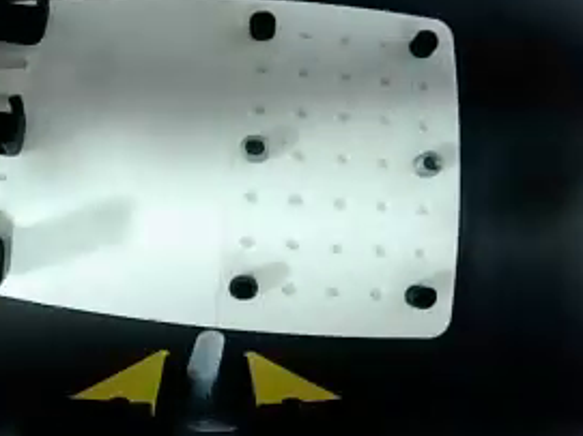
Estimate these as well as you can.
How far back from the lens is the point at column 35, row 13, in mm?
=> 179
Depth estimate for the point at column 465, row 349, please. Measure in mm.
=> 214
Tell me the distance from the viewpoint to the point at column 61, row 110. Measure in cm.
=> 19.6
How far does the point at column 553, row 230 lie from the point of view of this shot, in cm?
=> 22.3
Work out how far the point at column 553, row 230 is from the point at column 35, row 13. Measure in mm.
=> 293
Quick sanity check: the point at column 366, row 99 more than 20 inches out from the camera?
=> No
